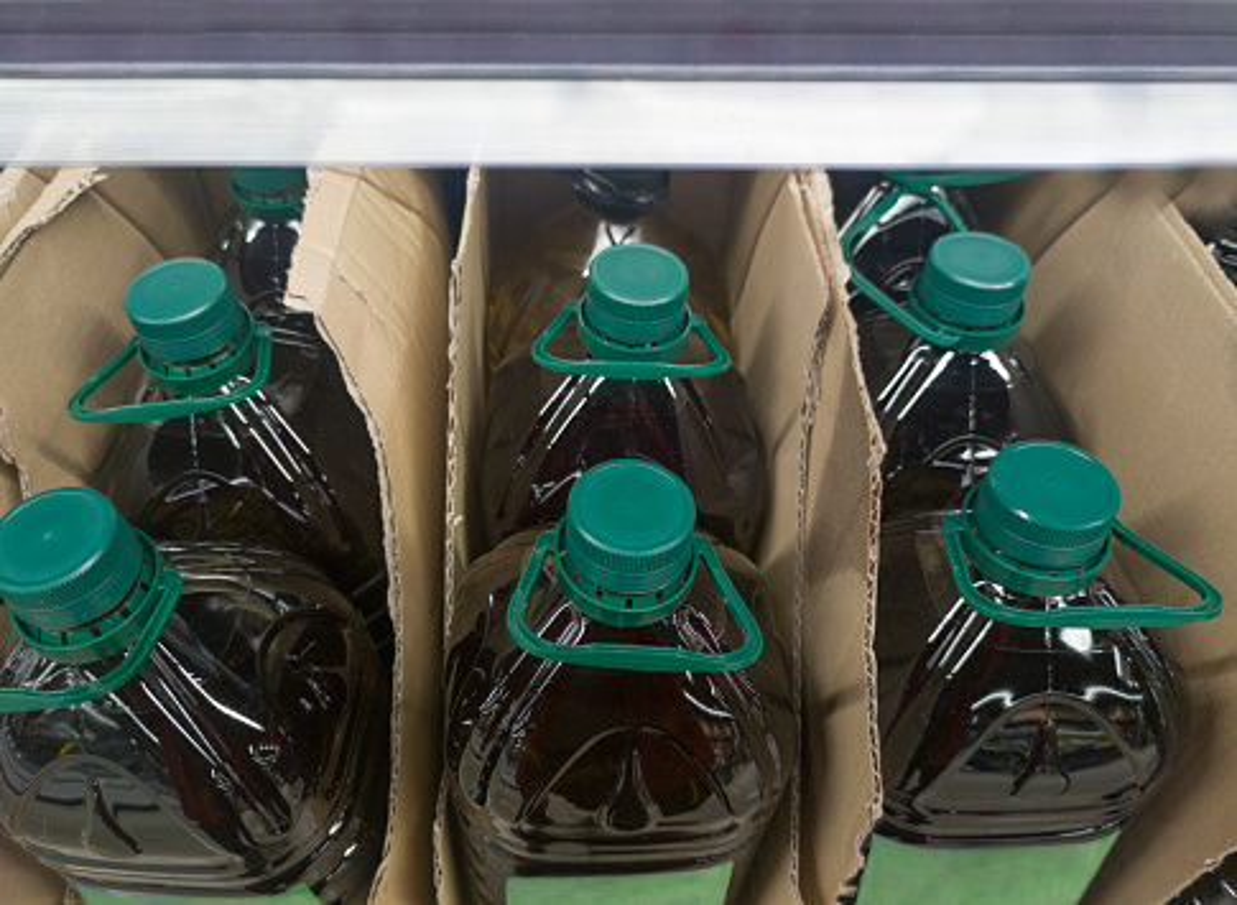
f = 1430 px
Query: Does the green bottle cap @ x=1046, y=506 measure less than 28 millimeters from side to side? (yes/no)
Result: no
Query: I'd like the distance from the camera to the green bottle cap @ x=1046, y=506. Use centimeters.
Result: Around 48.3 centimeters.
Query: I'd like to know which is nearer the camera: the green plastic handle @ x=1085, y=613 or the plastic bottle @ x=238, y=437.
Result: The green plastic handle is closer to the camera.
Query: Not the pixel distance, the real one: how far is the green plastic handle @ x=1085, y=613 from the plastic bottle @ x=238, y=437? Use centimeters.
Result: Just about 32.9 centimeters.
